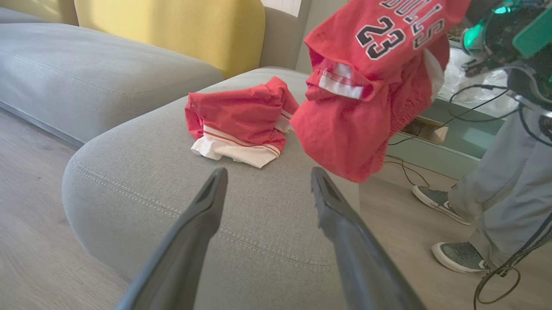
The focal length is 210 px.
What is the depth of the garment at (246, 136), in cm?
35.9
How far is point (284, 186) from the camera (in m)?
0.350
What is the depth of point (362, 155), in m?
0.237
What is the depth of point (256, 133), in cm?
39.4
